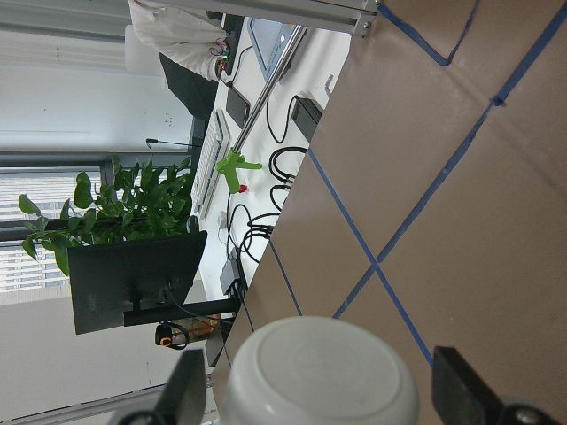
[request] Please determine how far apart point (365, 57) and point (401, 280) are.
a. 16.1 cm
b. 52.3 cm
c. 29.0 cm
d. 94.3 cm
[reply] c
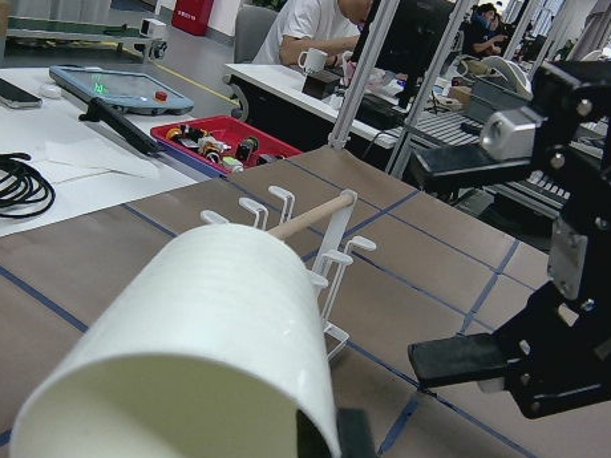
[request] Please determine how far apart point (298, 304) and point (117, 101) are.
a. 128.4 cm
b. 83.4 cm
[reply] a
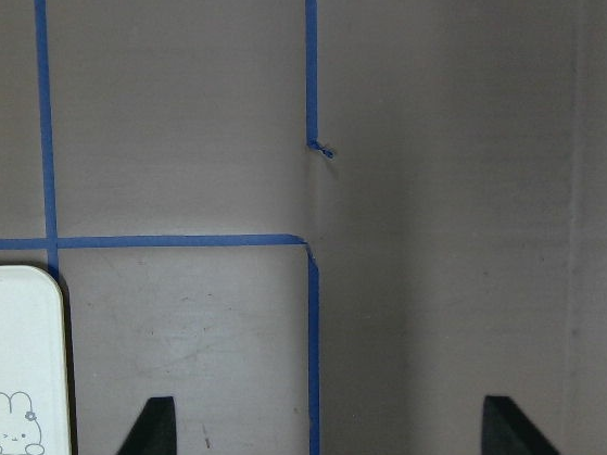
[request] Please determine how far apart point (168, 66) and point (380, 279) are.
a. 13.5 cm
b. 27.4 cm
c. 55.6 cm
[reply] b
